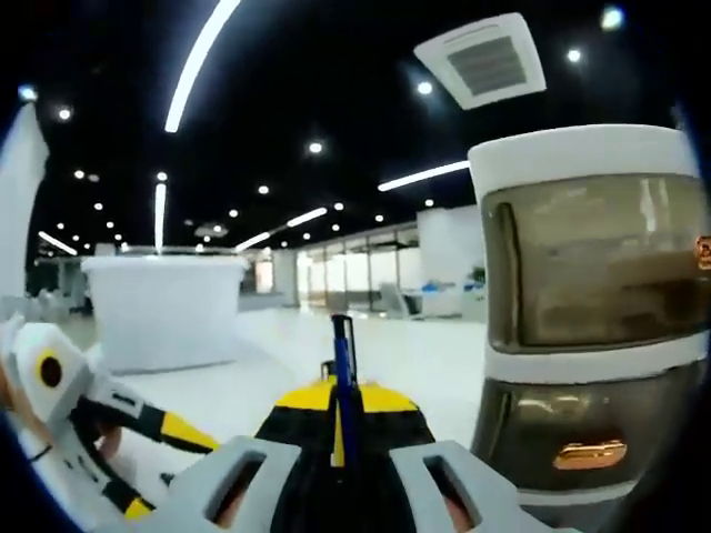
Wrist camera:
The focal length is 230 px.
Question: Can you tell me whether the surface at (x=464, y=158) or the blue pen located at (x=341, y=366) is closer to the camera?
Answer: The blue pen located at (x=341, y=366) is nearer.

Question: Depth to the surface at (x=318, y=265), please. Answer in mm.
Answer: Estimated at 5346 mm.

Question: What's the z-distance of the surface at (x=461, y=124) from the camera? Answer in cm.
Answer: Close to 209 cm.

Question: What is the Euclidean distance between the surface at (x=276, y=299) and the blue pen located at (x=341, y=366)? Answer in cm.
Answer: Estimated: 532 cm.

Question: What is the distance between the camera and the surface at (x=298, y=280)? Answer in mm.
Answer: The surface at (x=298, y=280) sits about 5378 mm away.

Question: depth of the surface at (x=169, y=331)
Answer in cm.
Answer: Roughly 37 cm.

